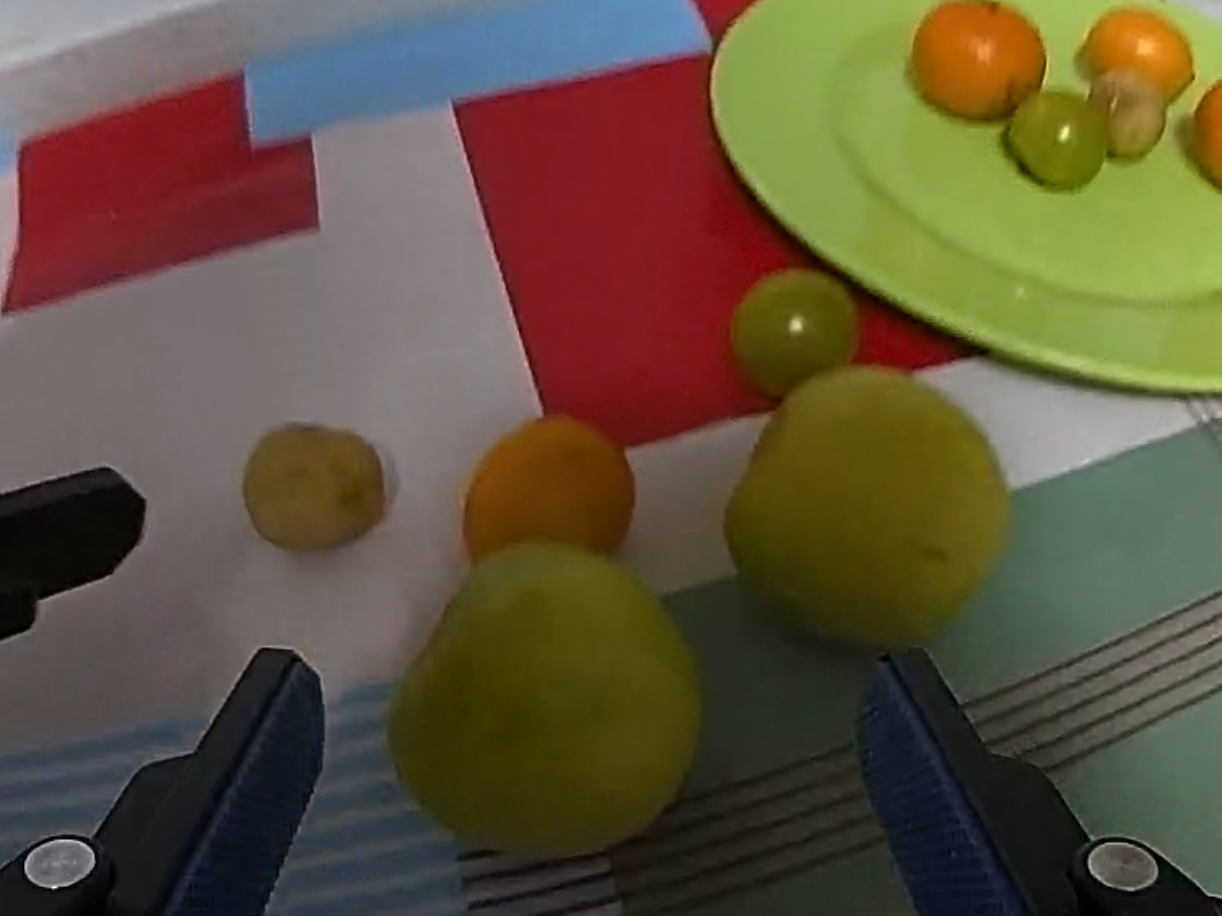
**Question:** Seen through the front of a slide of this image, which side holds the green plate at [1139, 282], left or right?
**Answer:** right

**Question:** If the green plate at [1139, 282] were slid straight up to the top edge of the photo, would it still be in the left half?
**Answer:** no

